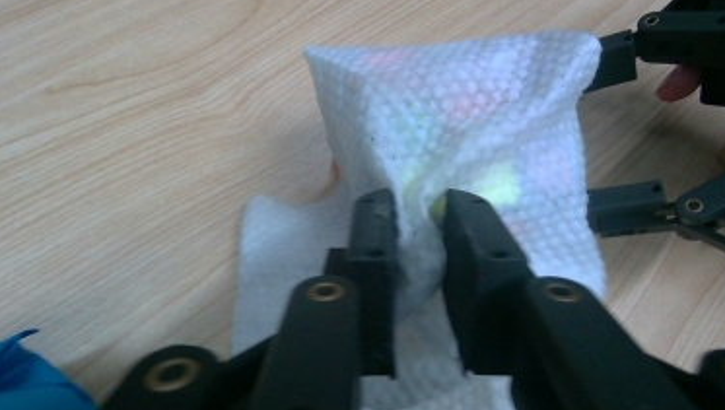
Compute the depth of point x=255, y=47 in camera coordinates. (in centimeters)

19.1

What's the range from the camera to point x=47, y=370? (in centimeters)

11.9

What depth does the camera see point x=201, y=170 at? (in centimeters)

16.4

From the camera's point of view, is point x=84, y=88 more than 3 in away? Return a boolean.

true

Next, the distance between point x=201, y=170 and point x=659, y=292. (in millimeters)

192

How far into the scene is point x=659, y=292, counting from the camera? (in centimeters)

16.9

